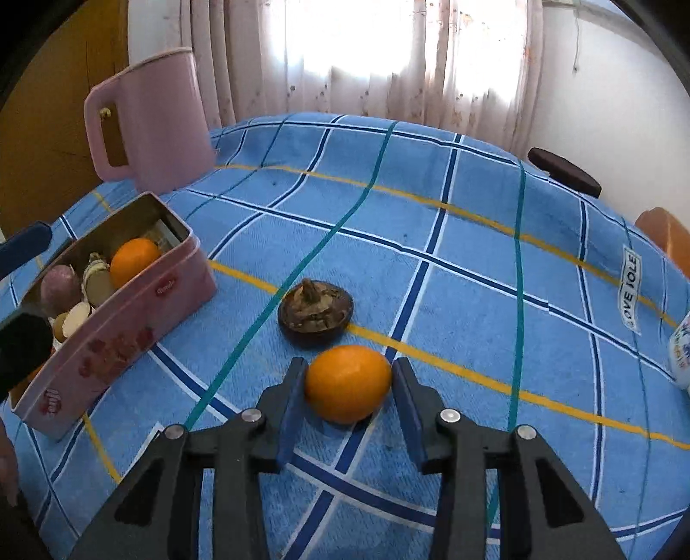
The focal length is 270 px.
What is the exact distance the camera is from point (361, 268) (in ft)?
0.598

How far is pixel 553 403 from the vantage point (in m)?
0.111

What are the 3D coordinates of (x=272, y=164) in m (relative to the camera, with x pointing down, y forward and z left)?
(-0.170, 0.301, 0.097)

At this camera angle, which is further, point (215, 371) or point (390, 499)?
point (215, 371)

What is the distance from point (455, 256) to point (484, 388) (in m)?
0.107

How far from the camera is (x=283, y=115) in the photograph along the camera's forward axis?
1.049ft

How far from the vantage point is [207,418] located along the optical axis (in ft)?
0.367

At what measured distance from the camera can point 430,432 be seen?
7.1cm

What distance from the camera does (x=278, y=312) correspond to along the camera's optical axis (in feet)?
0.473

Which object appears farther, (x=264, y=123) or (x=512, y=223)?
(x=264, y=123)

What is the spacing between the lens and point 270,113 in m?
0.774

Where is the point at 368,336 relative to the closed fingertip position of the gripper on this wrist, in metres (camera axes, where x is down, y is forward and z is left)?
(-0.014, 0.017, -0.010)

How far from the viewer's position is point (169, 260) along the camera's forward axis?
0.418 ft

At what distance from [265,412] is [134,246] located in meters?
0.172

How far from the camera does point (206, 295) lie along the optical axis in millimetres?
161

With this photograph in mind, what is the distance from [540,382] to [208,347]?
0.656ft

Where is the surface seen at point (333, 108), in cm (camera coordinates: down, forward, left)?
(-79.7, 91.1, 6.2)

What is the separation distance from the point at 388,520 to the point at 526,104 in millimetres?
2402

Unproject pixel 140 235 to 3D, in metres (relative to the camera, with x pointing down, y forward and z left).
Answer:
(-0.065, 0.214, 0.222)

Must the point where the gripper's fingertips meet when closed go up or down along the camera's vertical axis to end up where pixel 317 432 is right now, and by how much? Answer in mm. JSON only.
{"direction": "down", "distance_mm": 27}

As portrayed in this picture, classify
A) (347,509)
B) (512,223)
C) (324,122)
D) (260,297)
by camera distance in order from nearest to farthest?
(347,509) < (260,297) < (512,223) < (324,122)

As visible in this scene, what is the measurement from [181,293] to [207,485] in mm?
113

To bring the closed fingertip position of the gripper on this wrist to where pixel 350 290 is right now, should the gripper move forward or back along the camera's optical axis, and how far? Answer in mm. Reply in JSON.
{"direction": "forward", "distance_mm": 39}

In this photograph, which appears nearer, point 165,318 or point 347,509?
point 347,509

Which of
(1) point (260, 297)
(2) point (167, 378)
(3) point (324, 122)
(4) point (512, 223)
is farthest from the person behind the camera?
(3) point (324, 122)

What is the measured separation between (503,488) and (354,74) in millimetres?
1253

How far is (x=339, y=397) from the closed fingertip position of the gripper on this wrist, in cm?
2.9
